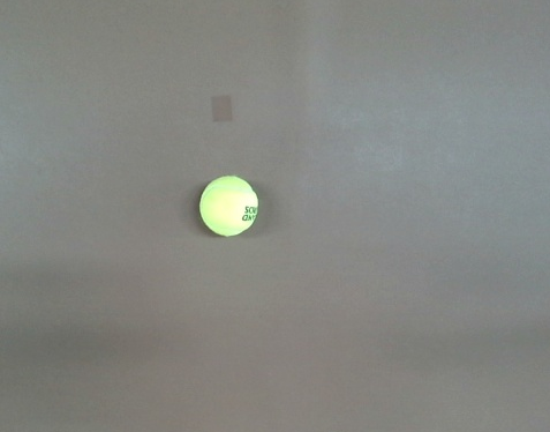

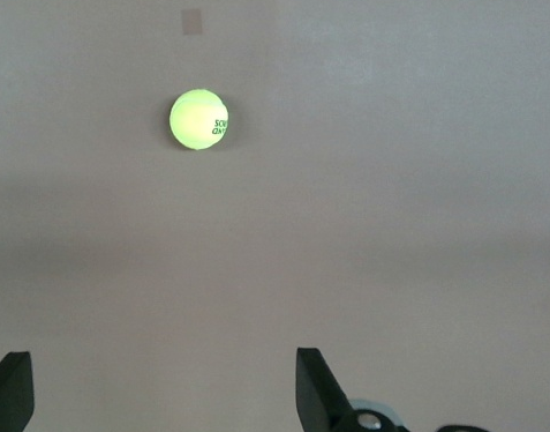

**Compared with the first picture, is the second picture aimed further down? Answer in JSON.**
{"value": "yes"}

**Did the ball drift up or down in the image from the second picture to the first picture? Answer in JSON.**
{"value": "down"}

